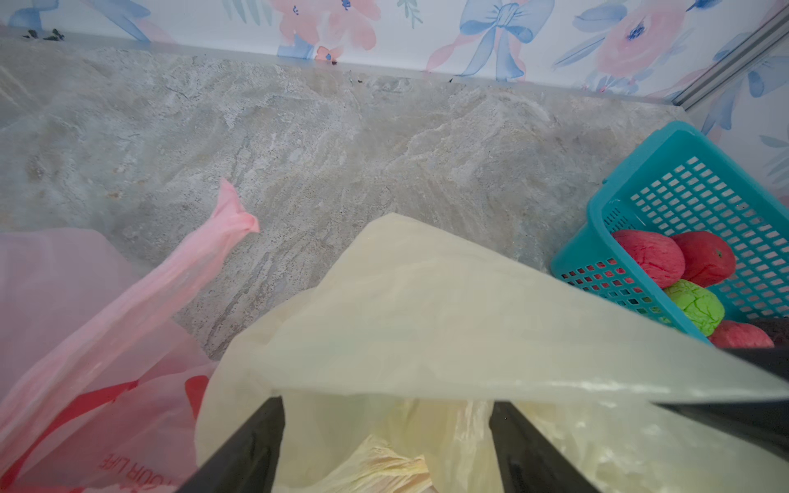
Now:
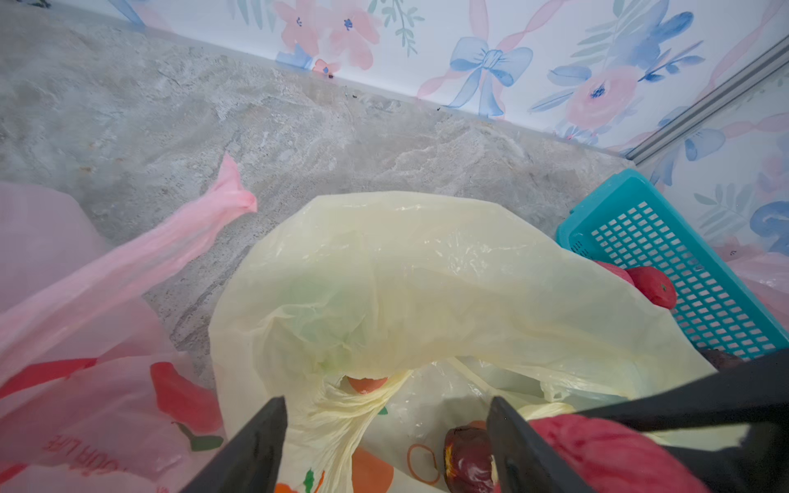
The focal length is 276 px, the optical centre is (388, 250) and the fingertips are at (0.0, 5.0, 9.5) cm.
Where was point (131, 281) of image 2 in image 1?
[151, 313]
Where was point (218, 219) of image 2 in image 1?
[224, 243]
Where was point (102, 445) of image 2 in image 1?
[147, 462]
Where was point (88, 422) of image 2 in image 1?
[134, 442]
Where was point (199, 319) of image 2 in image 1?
[229, 328]
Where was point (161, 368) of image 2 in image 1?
[195, 383]
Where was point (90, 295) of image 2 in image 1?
[114, 334]
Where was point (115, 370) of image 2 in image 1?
[154, 389]
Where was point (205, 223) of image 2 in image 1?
[211, 250]
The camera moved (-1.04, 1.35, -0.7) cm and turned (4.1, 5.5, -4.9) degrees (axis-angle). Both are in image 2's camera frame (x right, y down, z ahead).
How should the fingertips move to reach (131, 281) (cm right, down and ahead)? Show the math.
In image 1: (151, 313)
Lens distortion: small
Without the rotation = (151, 313) rotated by (-4.1, -5.5, 4.9) degrees = (90, 317)
Parallax in x = 90 − 131 = -41 px
Pixels from centre = 90 − 388 = -298 px
Depth = (focal length × move right − pixels from centre × move ahead) / parallax = (276 × (-1.04) − (-298) × (-0.7)) / (-41) = (-287.04 − 208.6) / (-41) = -495.64 / (-41) = 12.1 cm
Right of the camera ≈ -11.3 cm
Down from the camera ≈ 1.2 cm
Offset = (right, down, depth) − fingertips = (-11.3, 1.2, 12.1) − (0.0, 5.0, 9.5) = (-11.3, -3.8, 2.6) cm
Is that point where the fingertips would close? no
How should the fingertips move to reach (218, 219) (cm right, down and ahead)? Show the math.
In image 1: (224, 243)
Lens distortion: small
Without the rotation = (224, 243) rotated by (-4.1, -5.5, 4.9) degrees = (187, 247)
Parallax in x = 187 − 218 = -31 px
Pixels from centre = 187 − 388 = -201 px
Depth = (focal length × move right − pixels from centre × move ahead) / parallax = (276 × (-1.04) − (-201) × (-0.7)) / (-31) = (-287.04 − 140.7) / (-31) = -427.74 / (-31) = 13.8 cm
Right of the camera = (x − centre x) × depth / focal length = (218 − 388) × 13.8 / 276 = -8.5 cm
Down from the camera = (y − centre y) × depth / focal length = (219 − 250) × 13.8 / 276 = -1.6 cm
Offset = (right, down, depth) − fingertips = (-8.5, -1.6, 13.8) − (0.0, 5.0, 9.5) = (-8.5, -6.6, 4.3) cm
Is that point where the fingertips would close? no
